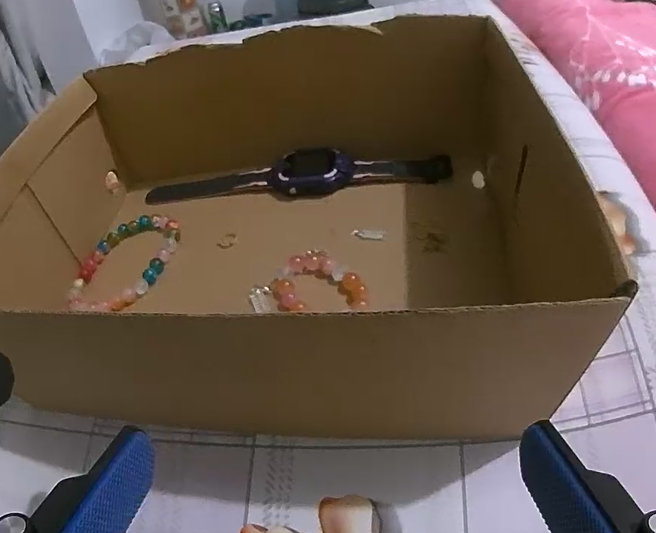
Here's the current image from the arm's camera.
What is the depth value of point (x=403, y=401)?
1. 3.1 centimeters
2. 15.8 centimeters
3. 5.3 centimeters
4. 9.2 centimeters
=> 2
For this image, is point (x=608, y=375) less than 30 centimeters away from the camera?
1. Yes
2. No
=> 1
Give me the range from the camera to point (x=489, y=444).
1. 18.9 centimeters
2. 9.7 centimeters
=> 1
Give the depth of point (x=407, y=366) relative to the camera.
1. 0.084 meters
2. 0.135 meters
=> 2
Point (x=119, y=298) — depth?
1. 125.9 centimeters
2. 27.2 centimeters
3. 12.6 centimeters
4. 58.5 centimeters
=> 2
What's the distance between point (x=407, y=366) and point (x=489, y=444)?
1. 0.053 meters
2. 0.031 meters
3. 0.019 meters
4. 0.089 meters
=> 4
